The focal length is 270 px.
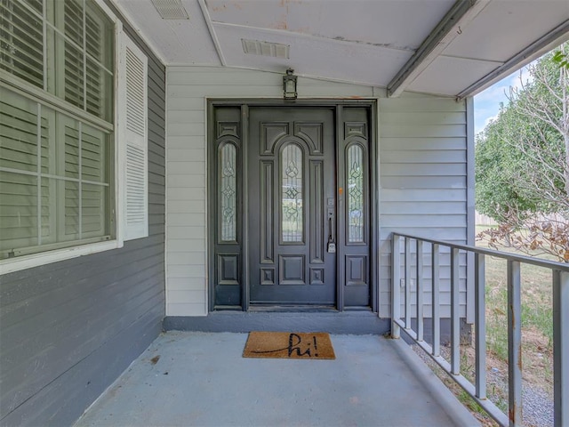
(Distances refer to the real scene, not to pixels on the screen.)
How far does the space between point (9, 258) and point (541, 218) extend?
18.1 feet

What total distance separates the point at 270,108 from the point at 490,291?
3.67 metres

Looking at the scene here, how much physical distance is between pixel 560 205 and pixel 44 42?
17.8 ft

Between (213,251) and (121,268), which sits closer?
(121,268)

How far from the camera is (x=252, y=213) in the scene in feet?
9.18

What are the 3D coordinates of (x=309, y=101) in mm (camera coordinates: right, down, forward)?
(256, -1128, 2717)

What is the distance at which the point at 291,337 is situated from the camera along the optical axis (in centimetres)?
253

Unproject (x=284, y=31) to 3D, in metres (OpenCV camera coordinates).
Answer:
(0.00, -1.40, 2.07)

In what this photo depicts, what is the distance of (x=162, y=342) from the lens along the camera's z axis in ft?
7.99

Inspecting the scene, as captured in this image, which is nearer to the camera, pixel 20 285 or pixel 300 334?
pixel 20 285

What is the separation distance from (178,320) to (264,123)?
7.14 ft

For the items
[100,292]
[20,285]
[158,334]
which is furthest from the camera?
[158,334]

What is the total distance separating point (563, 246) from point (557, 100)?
2.07 m

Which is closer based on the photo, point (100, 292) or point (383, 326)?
point (100, 292)

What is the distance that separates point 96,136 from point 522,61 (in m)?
3.06

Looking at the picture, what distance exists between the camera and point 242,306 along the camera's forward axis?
8.94 ft

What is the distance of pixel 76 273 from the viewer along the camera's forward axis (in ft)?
5.04

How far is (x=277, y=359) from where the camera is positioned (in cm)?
218

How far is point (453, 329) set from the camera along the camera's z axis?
178 centimetres

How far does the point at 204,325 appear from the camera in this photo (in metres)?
2.65

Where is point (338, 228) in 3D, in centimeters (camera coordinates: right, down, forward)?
(55, 15, 274)

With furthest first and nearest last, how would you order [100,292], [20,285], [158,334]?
[158,334] → [100,292] → [20,285]

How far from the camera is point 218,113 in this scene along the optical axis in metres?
2.79
